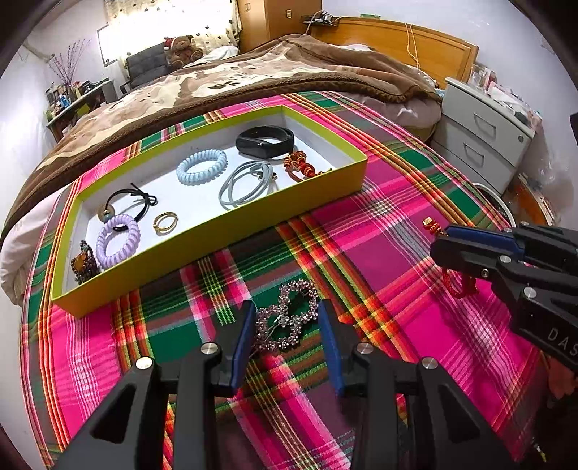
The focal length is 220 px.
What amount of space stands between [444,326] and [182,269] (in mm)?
183

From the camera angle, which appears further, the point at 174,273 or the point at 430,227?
the point at 174,273

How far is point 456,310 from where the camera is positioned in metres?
0.117

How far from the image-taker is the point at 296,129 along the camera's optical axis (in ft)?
0.764

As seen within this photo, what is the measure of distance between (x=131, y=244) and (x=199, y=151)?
13.3 cm

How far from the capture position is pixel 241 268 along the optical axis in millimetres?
144

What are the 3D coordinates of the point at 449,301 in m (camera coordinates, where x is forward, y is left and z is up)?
(0.121, -0.114, -0.037)

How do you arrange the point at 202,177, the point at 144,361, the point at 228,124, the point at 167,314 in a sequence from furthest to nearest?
the point at 228,124, the point at 202,177, the point at 167,314, the point at 144,361

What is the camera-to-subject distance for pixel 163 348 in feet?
0.371

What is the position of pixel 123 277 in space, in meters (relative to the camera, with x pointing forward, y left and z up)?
(0.120, 0.109, -0.020)

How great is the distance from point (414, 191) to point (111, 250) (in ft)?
0.943

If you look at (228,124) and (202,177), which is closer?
(202,177)

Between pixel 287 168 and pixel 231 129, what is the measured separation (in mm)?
95

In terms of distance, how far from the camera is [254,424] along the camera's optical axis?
0.089 metres

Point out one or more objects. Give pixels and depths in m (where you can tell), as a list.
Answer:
- gold ring [164,222]
- lilac coil hair tie [116,240]
- black fitness band [266,141]
- pale blue coil hair tie [201,167]
- shallow yellow-green box [216,231]: 0.136 m
- rhinestone hair clip [289,318]: 0.121 m

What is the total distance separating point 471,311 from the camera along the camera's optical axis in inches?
4.50

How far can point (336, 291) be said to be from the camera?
0.435 ft

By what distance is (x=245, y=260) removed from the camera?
0.147m
